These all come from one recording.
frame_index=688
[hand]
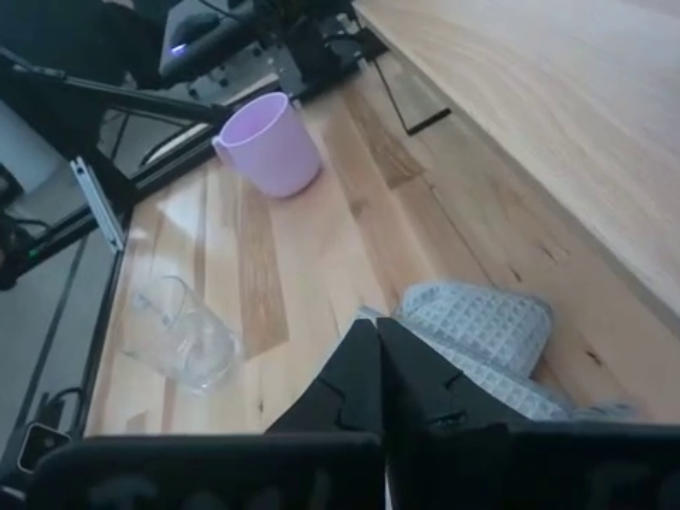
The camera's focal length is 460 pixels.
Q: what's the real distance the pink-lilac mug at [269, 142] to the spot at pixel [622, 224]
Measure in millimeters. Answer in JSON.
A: {"answer_mm": 370}
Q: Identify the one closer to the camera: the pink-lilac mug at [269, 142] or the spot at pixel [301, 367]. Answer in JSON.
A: {"answer": "spot at pixel [301, 367]"}
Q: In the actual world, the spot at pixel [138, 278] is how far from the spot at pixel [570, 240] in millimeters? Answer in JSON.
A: {"answer_mm": 487}
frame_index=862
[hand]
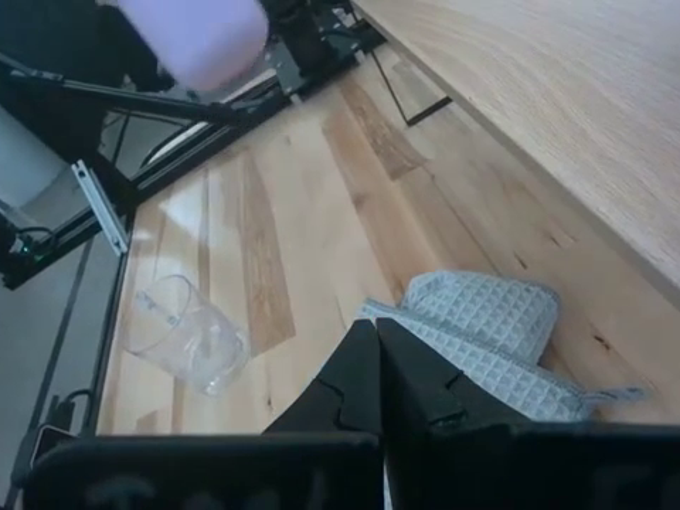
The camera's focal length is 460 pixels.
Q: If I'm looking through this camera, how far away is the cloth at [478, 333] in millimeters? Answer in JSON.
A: {"answer_mm": 274}
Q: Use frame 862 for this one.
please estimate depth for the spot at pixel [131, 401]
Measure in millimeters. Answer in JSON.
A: {"answer_mm": 438}
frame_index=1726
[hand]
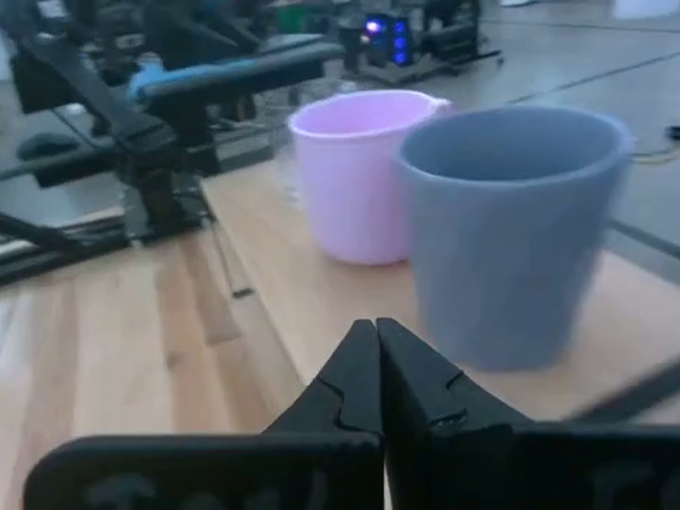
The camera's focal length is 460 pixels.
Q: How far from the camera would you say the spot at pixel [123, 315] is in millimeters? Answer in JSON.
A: {"answer_mm": 538}
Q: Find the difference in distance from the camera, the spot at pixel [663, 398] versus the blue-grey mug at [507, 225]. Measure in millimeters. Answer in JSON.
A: {"answer_mm": 28}
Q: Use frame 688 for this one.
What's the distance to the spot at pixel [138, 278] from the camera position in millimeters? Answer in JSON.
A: {"answer_mm": 574}
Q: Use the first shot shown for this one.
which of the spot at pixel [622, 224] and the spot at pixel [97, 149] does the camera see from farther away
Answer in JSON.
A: {"answer": "spot at pixel [97, 149]"}
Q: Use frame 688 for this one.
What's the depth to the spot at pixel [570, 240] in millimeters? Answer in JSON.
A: {"answer_mm": 330}
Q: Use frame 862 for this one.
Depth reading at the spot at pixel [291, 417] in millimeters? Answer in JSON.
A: {"answer_mm": 62}
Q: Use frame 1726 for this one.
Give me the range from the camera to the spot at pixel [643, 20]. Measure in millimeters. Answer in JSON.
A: {"answer_mm": 5047}
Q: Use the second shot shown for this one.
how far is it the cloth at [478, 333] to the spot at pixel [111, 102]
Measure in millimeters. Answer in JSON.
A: {"answer_mm": 592}
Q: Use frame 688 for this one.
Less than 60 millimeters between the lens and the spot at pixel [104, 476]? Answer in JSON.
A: {"answer": true}
